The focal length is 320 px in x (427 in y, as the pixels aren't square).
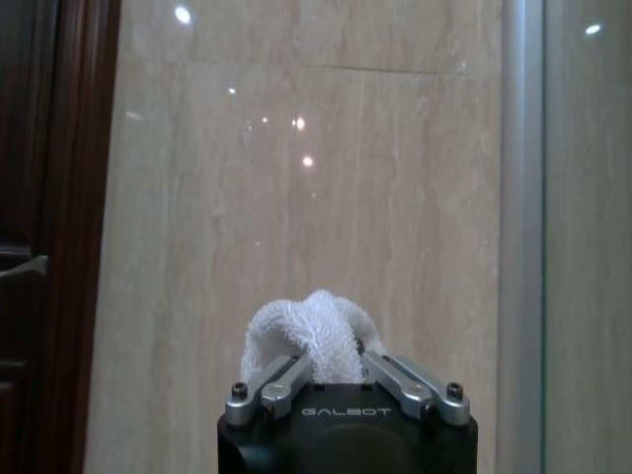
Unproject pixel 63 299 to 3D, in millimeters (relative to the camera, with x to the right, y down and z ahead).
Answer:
(-340, 58, 422)

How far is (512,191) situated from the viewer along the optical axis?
385 mm

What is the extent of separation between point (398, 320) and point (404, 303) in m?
0.017

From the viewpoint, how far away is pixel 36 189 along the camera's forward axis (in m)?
0.542

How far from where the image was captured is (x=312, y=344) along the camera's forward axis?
15.1 centimetres

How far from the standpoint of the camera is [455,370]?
0.379m

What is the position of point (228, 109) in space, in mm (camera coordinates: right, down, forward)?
(-122, -133, 429)

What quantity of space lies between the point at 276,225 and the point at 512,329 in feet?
0.982

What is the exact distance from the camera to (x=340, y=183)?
0.407 m

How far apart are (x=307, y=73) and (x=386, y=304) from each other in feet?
0.801

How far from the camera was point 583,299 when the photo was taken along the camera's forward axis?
0.358 meters

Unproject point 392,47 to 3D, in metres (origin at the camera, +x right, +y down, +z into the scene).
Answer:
(0.093, -0.185, 0.409)

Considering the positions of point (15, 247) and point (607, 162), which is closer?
point (607, 162)

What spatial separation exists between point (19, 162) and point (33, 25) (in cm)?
18.2

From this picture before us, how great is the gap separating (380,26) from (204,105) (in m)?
0.245

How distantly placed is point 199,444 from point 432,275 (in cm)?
33.4

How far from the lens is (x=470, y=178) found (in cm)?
39.0

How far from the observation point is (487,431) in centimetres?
37.1

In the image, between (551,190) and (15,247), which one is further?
(15,247)

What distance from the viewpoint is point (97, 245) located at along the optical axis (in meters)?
0.429

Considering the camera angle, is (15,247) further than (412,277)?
Yes
